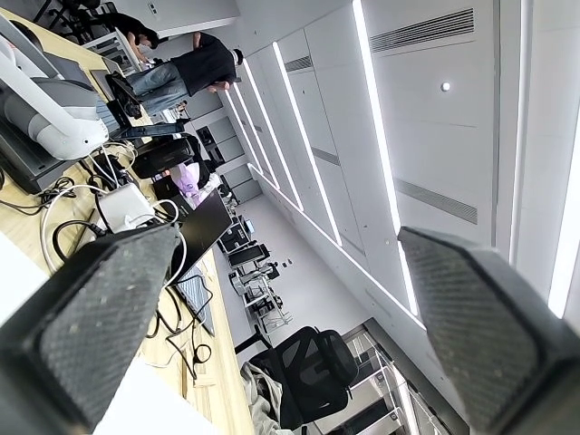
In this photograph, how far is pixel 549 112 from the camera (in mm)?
1506

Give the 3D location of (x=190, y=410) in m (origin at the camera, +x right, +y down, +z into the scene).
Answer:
(-0.178, 0.341, 0.503)

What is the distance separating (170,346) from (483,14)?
2323mm

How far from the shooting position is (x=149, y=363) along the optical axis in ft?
1.54

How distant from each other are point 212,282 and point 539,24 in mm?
2103

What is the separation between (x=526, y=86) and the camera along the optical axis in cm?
155.7

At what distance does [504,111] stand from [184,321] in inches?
84.45

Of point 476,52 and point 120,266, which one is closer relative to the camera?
point 120,266

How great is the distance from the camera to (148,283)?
0.257ft

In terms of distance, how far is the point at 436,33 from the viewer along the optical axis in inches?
76.75

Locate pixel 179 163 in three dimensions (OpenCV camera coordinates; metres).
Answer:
(-0.425, -0.238, 1.077)

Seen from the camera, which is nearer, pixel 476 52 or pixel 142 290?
pixel 142 290

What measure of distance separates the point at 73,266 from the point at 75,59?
1.22 m

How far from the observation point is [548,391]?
0.161 ft

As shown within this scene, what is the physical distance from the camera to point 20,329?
4.6 cm

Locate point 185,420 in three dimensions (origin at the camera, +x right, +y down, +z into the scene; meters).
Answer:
(-0.176, 0.336, 0.471)

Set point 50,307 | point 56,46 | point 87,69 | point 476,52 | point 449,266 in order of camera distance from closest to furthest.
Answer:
1. point 50,307
2. point 449,266
3. point 56,46
4. point 87,69
5. point 476,52

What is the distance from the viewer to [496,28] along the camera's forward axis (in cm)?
158.1

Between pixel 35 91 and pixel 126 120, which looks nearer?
pixel 35 91

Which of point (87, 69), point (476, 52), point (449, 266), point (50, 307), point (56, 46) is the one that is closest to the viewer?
point (50, 307)

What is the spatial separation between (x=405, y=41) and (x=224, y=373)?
2610 millimetres

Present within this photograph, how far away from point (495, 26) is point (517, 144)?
71.1 centimetres

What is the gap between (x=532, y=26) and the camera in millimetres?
1409
